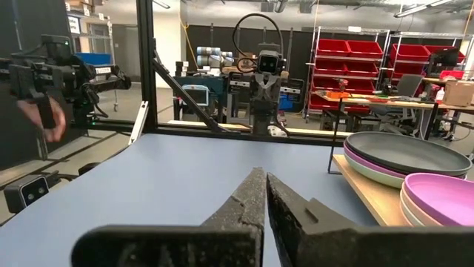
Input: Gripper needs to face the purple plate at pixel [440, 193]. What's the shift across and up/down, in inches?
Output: right by 10.0 inches / down by 4.9 inches
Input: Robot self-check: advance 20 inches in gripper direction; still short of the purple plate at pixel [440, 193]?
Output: no
